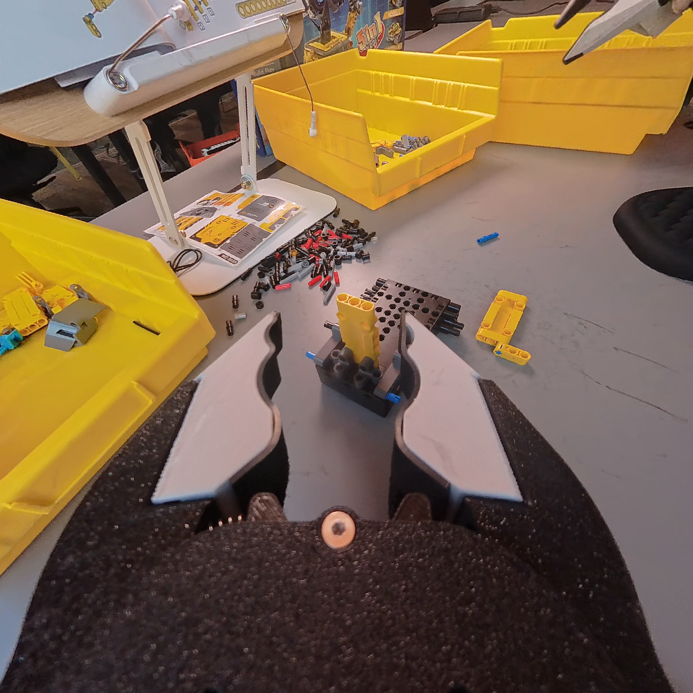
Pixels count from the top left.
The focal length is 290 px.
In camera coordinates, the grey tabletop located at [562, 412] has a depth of 7 inches.
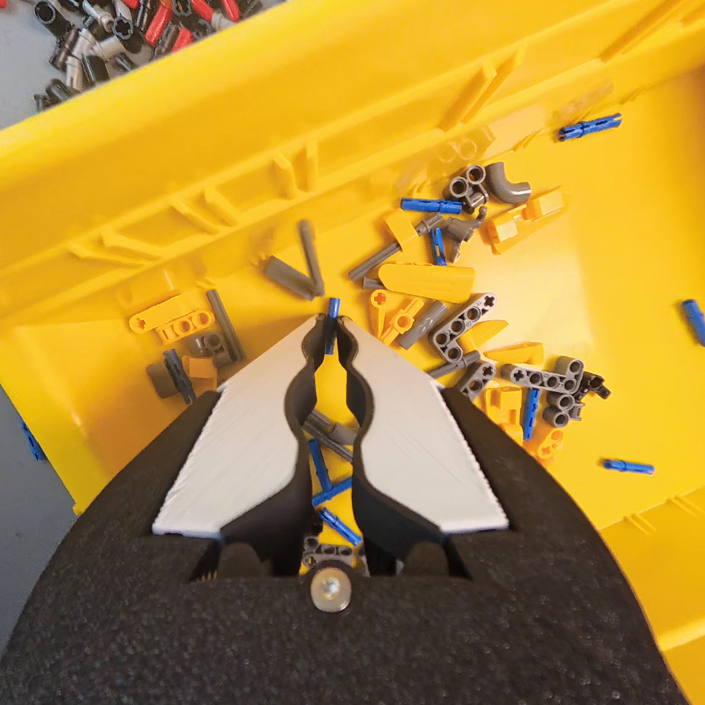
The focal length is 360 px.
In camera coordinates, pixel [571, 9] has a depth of 3 inches.
